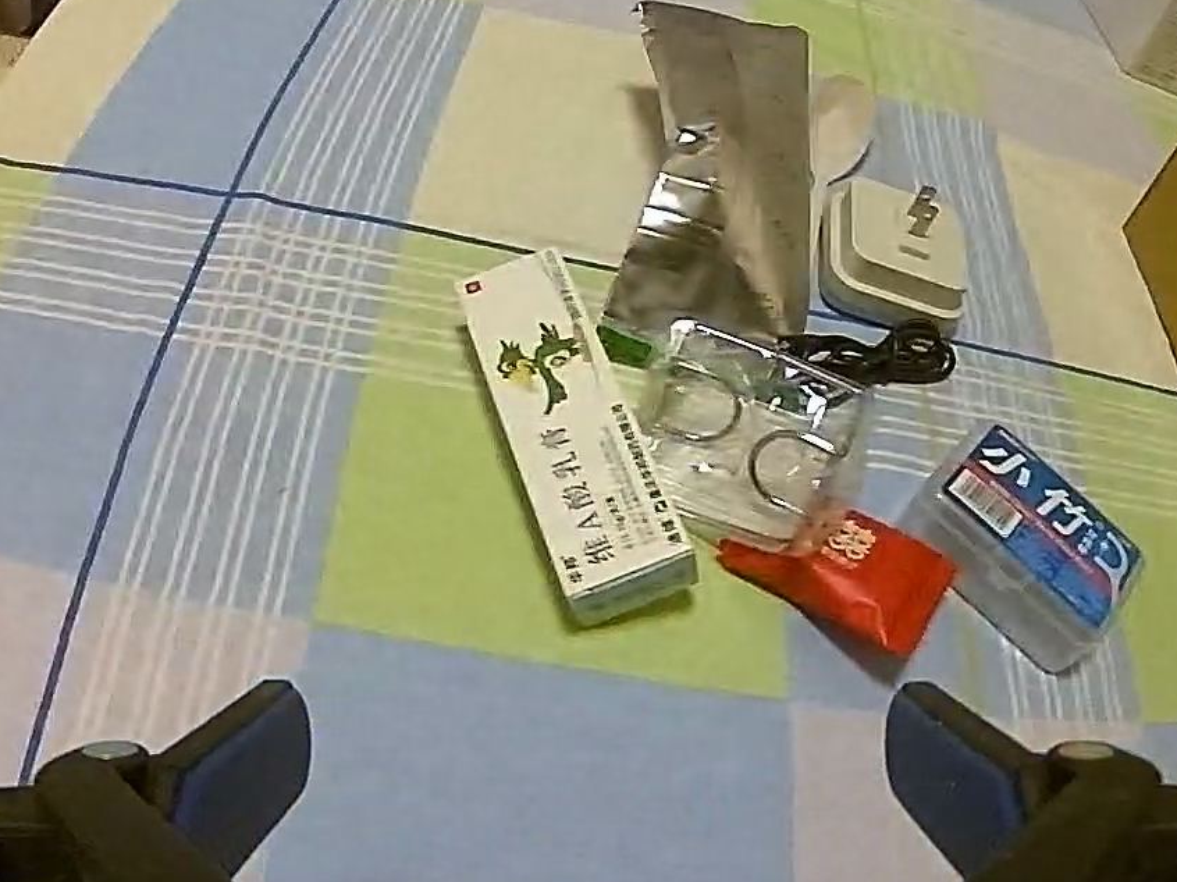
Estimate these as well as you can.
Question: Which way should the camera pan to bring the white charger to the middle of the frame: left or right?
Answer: Right

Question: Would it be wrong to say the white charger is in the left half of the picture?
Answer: Yes

